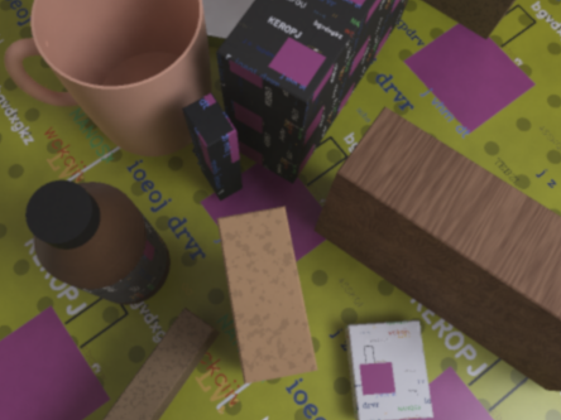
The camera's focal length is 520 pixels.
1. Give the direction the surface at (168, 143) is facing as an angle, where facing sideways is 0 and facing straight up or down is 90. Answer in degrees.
4
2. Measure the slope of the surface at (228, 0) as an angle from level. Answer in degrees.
0
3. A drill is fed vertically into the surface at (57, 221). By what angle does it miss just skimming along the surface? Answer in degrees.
90
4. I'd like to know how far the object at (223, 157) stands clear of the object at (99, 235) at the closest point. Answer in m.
0.05
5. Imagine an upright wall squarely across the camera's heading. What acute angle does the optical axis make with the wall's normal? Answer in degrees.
74
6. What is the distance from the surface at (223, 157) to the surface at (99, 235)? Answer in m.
0.09
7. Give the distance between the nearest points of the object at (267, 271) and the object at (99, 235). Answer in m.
0.05
